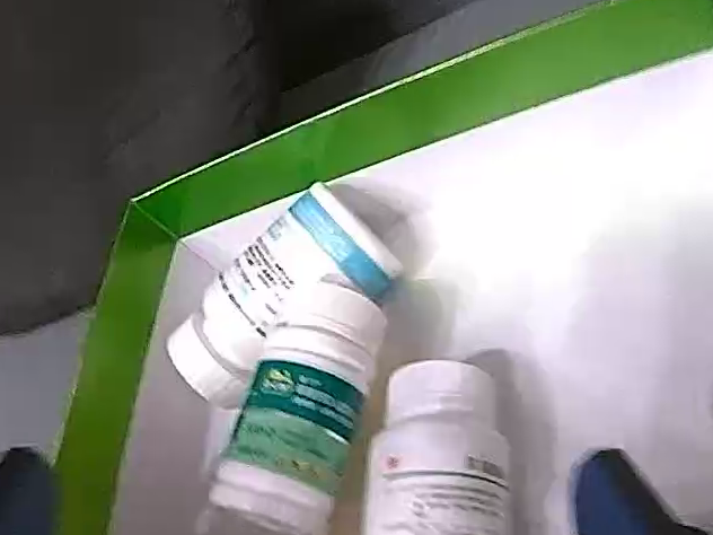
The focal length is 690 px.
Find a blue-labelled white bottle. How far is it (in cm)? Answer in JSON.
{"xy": [314, 239], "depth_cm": 27.4}
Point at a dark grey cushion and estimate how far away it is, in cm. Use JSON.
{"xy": [88, 56], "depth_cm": 35.6}
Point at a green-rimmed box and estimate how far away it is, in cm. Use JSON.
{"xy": [596, 204], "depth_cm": 25.8}
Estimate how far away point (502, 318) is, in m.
0.26
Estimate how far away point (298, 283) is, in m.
0.27
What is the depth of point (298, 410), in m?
0.22
